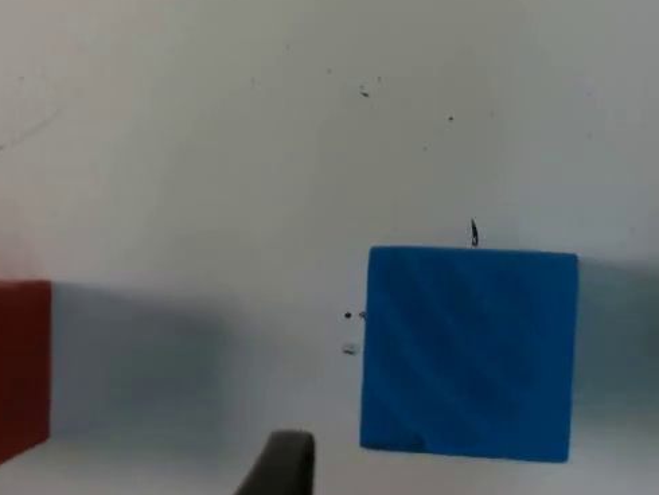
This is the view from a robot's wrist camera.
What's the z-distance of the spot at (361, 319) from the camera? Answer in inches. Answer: 9.6 in.
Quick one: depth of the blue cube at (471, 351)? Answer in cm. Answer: 18.9 cm.
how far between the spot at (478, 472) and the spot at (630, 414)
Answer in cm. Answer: 4.7 cm.
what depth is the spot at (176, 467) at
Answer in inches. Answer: 9.8 in.
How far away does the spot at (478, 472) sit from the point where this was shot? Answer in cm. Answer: 23.9 cm.
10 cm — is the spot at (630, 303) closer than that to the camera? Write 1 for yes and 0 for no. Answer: 0
